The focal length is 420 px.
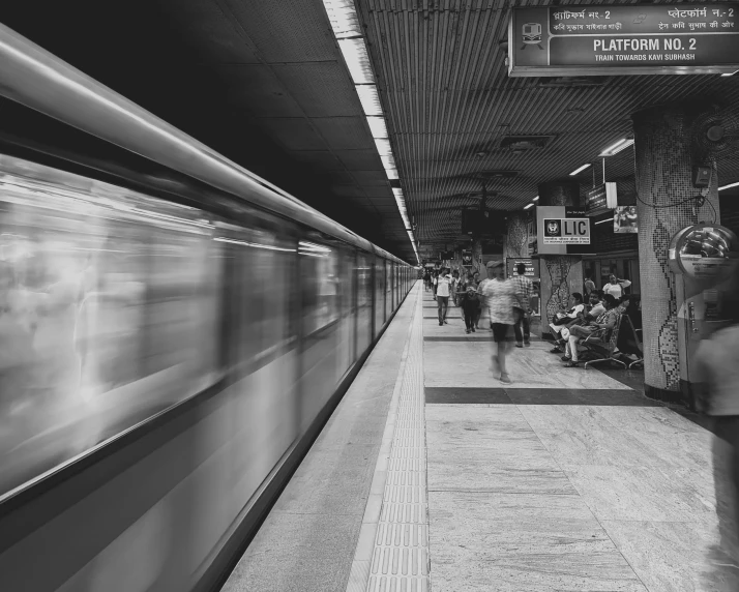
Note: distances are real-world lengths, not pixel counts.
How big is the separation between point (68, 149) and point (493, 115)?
569 centimetres

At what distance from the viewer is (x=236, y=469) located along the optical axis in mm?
2160

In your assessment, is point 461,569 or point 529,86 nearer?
point 461,569

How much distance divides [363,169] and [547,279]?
4884mm

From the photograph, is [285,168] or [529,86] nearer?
[529,86]

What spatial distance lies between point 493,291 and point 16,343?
5.58 meters

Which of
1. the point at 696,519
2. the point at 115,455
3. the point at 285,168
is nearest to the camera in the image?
the point at 115,455

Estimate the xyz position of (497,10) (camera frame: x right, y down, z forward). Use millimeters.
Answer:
(1081, -2412, 3592)

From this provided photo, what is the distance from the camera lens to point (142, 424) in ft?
4.68

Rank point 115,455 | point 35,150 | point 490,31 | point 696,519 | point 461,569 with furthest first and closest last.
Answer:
point 490,31 > point 696,519 > point 461,569 > point 115,455 > point 35,150

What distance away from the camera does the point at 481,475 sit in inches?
126

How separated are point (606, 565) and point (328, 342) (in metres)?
2.78

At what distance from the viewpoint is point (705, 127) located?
510cm

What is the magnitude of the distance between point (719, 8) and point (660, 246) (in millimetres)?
2720

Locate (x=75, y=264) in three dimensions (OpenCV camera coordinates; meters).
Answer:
(-0.83, -0.09, 1.19)

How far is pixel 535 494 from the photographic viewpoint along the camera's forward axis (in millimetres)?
2904

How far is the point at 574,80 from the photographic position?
15.0ft

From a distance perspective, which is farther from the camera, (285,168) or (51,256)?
(285,168)

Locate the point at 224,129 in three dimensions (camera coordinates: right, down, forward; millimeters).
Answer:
(-2170, -2478, 6336)

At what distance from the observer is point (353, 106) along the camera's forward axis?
561 cm

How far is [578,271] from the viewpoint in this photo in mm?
9758

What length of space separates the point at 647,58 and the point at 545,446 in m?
3.16

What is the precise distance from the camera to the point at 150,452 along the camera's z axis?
1.47 m
